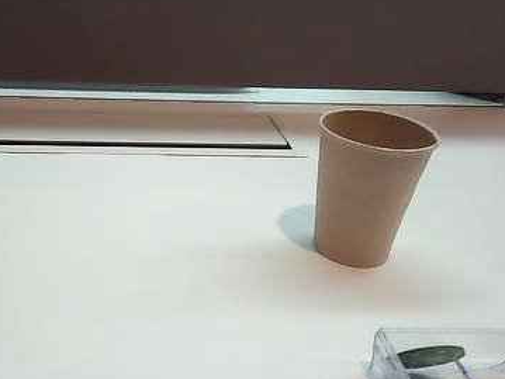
Input: Sorting by position in the frame with the highest in the image listed first, which of the cup or the green chip at column 432, row 355 comes first?
Output: the cup
Input: Would cropping away the left half of this picture keep the cup in view?
Output: yes
